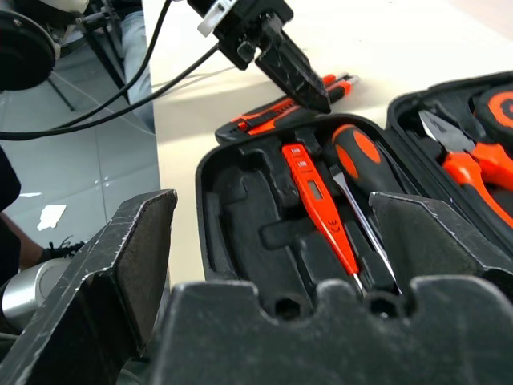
* **the small orange tester pen depth from viewpoint:** 20.6 centimeters
* **width (the small orange tester pen):** 1.6 centimeters
* **the orange-and-black handle at pixel (361, 156) depth from viewpoint:** 21.5 centimeters
